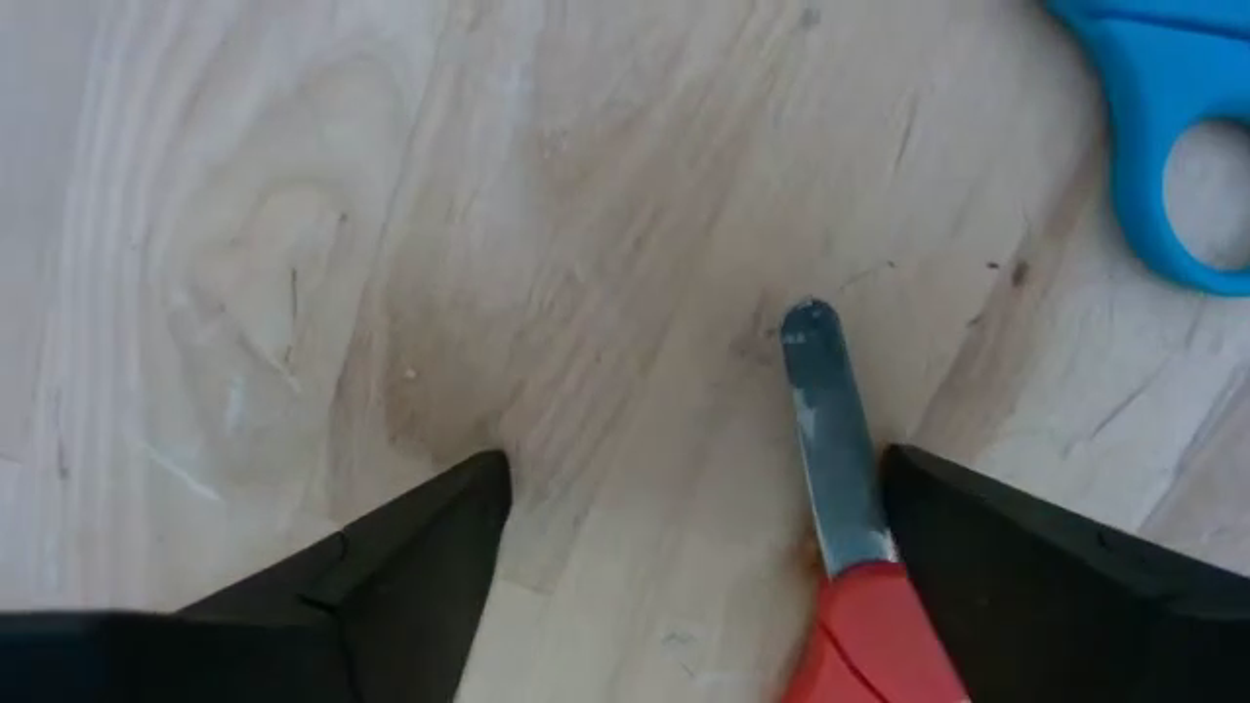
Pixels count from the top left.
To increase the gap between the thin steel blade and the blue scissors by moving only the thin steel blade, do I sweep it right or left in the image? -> left
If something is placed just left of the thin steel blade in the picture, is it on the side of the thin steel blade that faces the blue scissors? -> no
